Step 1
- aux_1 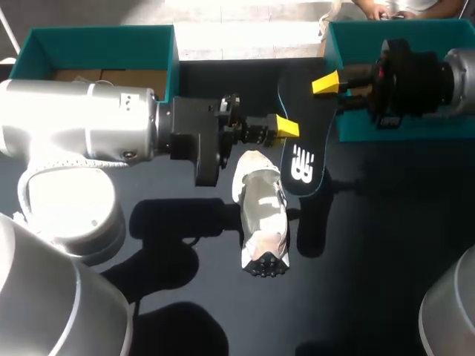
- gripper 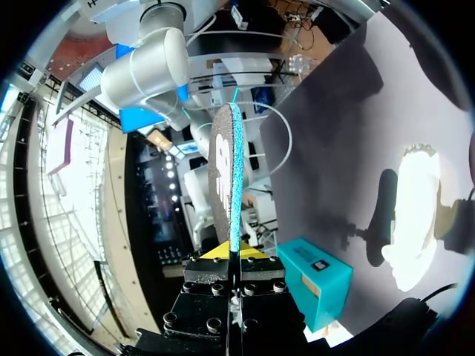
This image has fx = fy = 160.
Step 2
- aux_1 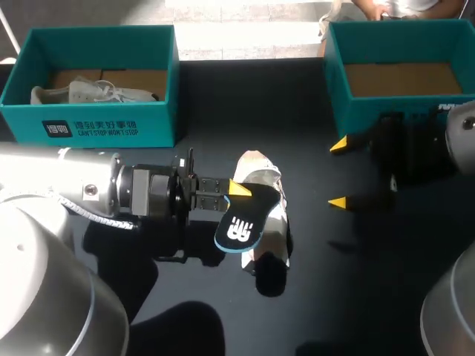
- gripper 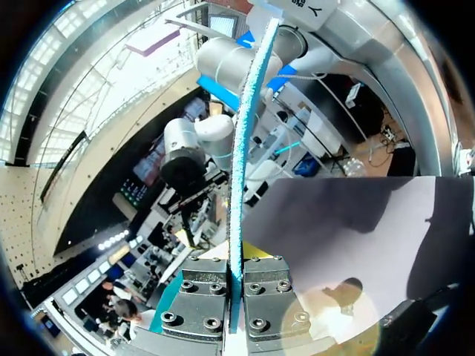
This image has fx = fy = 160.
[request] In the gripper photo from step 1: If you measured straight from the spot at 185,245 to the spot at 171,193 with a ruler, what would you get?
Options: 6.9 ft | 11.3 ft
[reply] 6.9 ft
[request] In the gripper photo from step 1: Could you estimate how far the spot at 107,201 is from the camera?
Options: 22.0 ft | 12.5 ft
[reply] 12.5 ft
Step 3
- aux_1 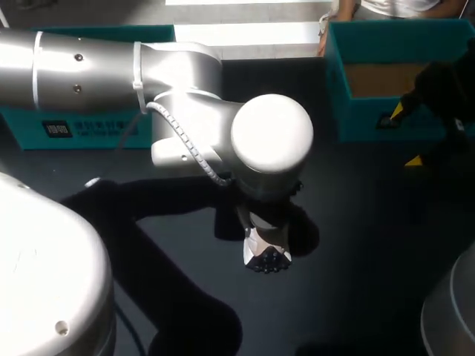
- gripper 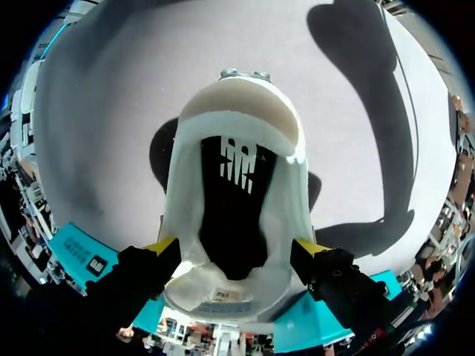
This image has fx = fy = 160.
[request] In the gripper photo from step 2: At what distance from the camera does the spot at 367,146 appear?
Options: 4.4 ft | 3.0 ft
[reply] 4.4 ft
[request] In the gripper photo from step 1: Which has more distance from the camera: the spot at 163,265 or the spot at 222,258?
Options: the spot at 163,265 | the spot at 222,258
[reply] the spot at 163,265
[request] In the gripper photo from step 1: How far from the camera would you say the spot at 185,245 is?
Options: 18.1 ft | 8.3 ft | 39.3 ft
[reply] 18.1 ft
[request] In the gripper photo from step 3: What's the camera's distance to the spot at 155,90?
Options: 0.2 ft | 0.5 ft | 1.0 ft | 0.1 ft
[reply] 0.5 ft
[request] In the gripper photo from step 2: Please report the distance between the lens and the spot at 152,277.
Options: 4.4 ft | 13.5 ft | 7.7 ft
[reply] 13.5 ft
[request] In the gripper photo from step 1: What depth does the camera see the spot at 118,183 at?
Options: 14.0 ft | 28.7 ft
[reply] 14.0 ft
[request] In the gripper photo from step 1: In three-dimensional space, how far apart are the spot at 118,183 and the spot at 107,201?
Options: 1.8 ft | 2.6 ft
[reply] 2.6 ft
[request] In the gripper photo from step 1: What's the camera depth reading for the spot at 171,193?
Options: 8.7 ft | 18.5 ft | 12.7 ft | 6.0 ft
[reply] 18.5 ft
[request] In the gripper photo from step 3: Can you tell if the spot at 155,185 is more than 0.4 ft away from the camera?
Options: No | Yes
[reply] Yes
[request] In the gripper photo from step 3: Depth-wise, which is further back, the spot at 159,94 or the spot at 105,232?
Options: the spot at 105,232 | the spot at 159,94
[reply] the spot at 105,232
